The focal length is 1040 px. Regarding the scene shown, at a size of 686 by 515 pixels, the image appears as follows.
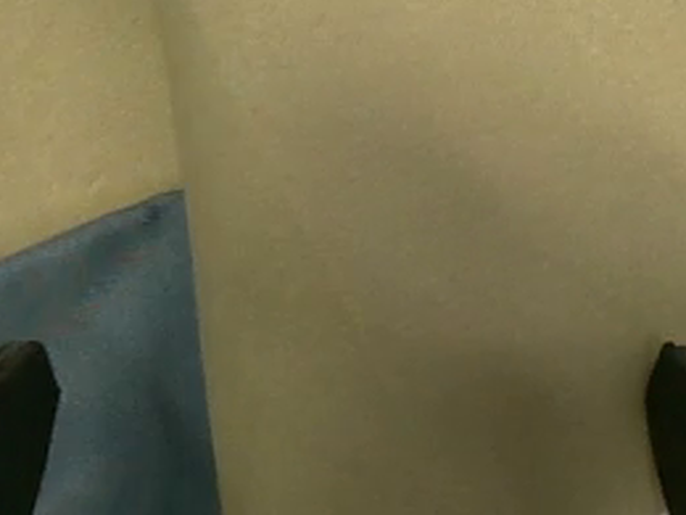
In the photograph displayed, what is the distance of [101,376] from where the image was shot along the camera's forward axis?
0.188 meters

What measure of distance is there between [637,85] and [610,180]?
0.051 feet

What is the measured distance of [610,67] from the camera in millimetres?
162

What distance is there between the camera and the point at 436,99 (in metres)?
0.160

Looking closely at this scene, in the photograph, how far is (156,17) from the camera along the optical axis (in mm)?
189

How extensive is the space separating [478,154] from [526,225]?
0.013 m

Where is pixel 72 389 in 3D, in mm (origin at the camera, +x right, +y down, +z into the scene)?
(-49, 24, 188)

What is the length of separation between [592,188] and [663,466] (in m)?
0.044

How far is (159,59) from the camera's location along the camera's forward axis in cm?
19.1

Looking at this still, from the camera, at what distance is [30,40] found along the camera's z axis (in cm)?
19.1

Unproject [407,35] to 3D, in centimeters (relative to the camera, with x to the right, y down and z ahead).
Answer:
(1.0, -3.4, 16.0)

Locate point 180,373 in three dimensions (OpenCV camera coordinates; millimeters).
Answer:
(-29, 21, 187)

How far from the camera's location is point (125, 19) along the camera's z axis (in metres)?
0.190

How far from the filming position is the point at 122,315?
187 mm

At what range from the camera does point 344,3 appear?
0.524 ft
